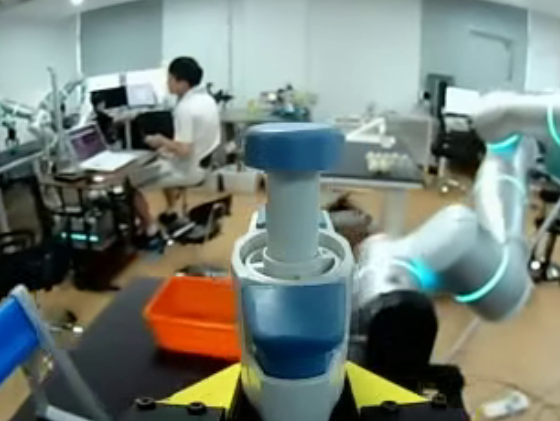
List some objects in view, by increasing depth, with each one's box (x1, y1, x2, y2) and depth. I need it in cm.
- orange plastic bin: [143, 275, 240, 362], 80.9 cm
- white table: [320, 139, 425, 236], 200.5 cm
- computer monitor: [70, 124, 106, 163], 220.6 cm
- laptop: [70, 124, 152, 172], 224.4 cm
- computer monitor: [132, 110, 174, 148], 418.3 cm
- black office chair: [432, 115, 487, 194], 427.2 cm
- computer monitor: [441, 86, 481, 115], 473.9 cm
- computer monitor: [90, 86, 128, 110], 541.0 cm
- computer monitor: [126, 84, 157, 108], 549.8 cm

